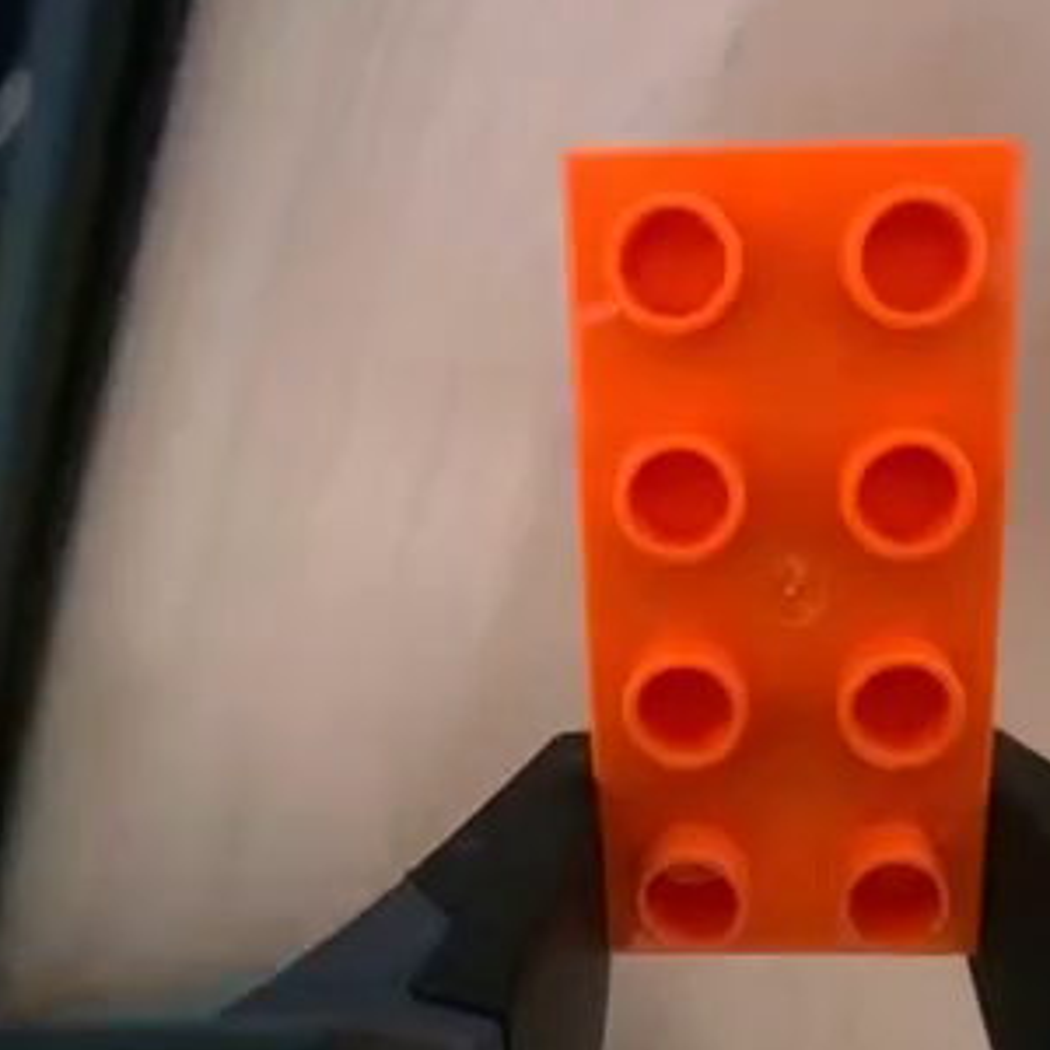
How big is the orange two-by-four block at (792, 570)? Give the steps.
Real span ≈ 5.7 cm
Edge pixels: (792, 148), (792, 950)
Span in pixels = 950 - 148 = 802 px
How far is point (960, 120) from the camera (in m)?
0.128
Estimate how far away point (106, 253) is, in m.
0.143
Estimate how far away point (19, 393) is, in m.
0.142
